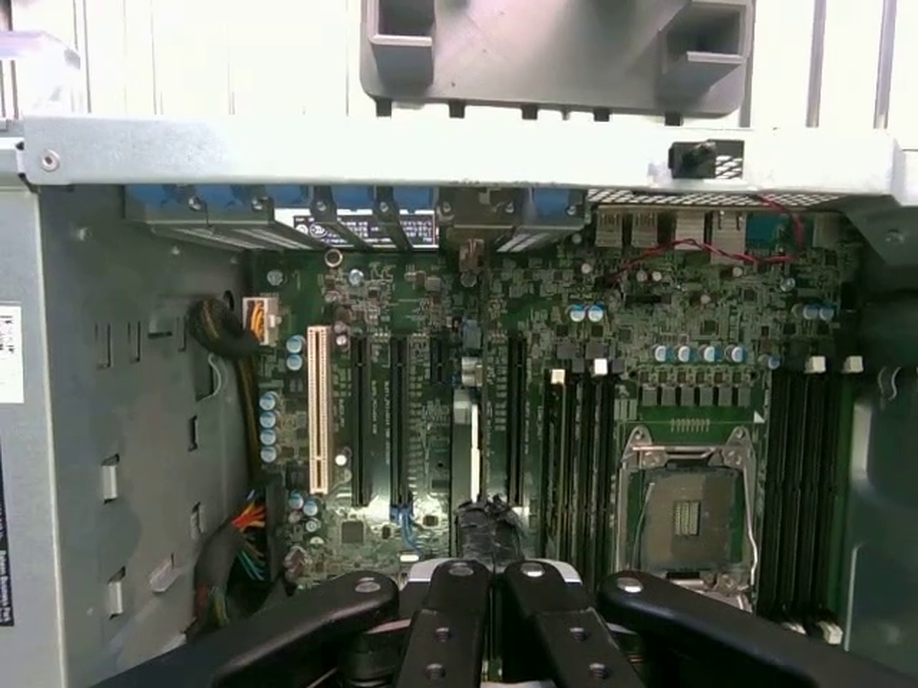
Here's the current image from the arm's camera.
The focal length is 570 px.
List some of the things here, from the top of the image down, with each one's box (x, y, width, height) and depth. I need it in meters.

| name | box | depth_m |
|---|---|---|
| gray plastic part | [361, 0, 391, 116] | 0.267 |
| green computer motherboard | [252, 208, 607, 383] | 0.297 |

